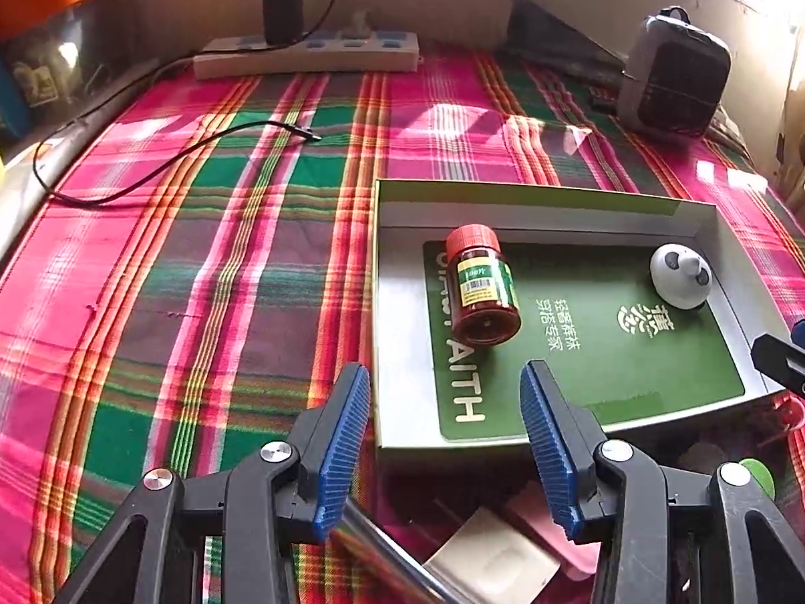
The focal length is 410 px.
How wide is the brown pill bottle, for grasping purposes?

3.0 cm

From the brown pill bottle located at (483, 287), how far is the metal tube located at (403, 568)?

12.0 cm

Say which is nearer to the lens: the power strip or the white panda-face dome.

The white panda-face dome

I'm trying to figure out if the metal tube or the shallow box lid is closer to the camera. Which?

The metal tube

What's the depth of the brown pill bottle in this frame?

18.2 cm

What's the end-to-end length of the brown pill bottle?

6.2 cm

